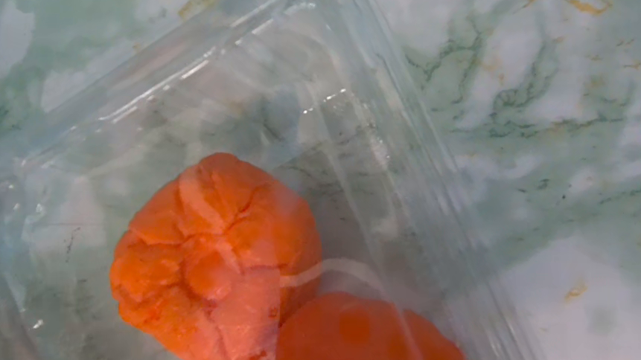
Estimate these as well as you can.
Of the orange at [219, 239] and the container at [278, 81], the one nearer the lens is the orange.
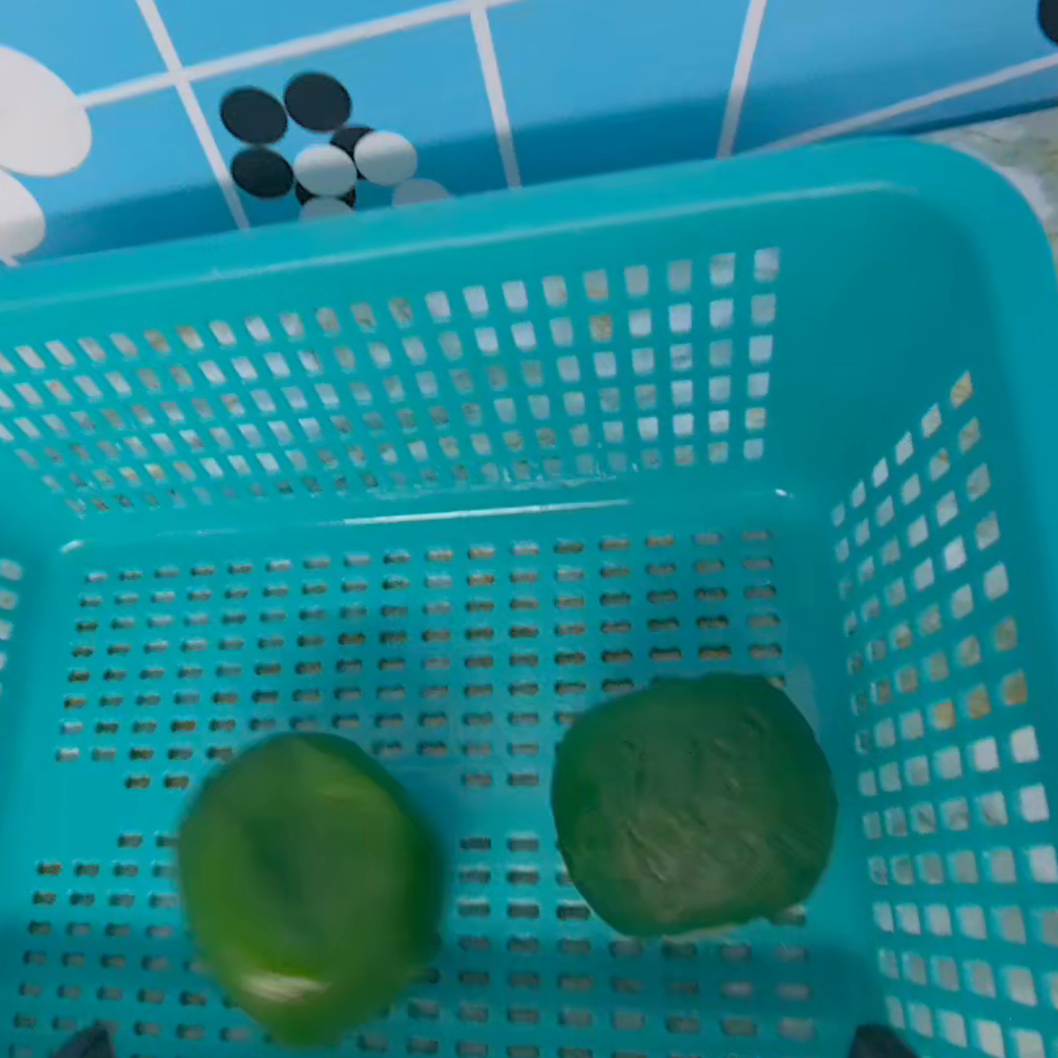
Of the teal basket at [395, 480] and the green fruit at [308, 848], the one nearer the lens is the green fruit.
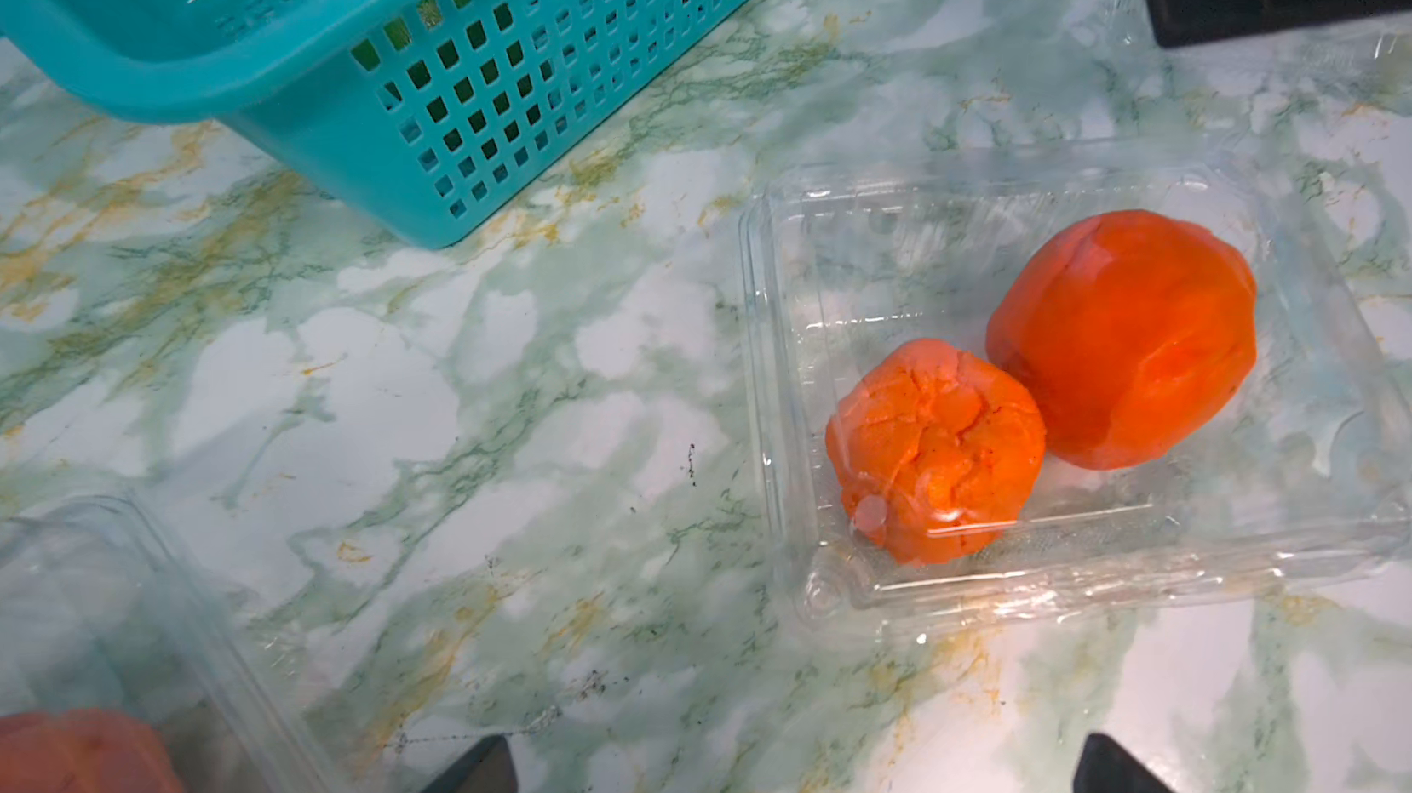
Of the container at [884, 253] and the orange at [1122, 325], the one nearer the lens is the orange.
